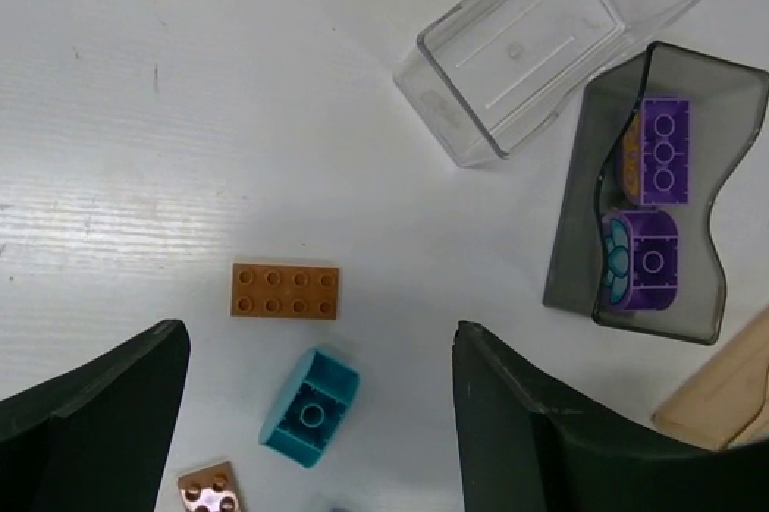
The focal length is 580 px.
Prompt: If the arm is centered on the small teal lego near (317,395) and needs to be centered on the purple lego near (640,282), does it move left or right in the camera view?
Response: Right

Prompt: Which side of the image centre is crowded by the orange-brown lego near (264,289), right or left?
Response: Left

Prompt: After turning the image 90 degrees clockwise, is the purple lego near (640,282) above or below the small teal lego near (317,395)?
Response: Below

